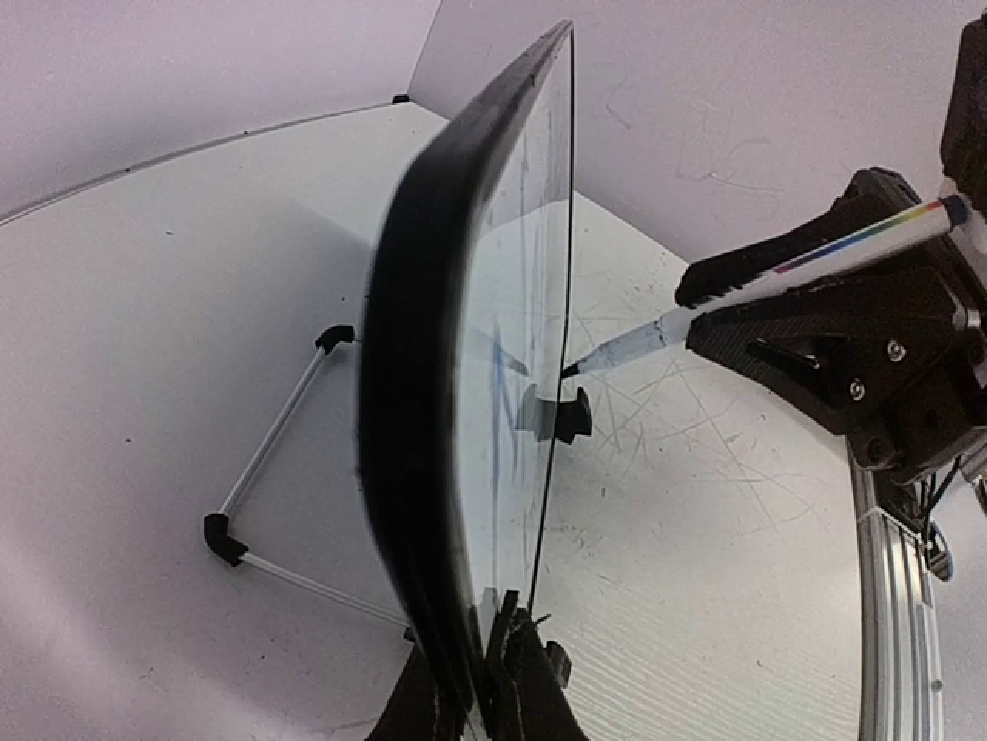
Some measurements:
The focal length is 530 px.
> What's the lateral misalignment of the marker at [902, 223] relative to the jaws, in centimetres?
My estimate is 11.9cm right.
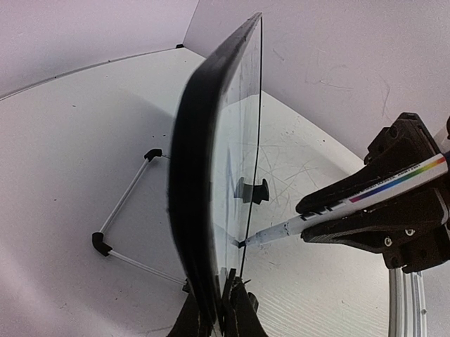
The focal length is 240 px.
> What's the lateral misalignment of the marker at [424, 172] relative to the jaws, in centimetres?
My estimate is 10.4cm right.
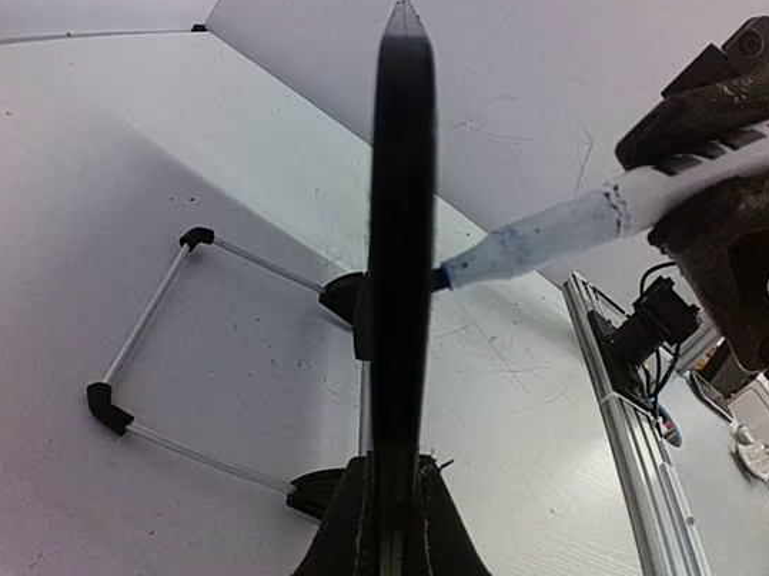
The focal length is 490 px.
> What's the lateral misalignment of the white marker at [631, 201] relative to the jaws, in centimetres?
My estimate is 3.8cm right.
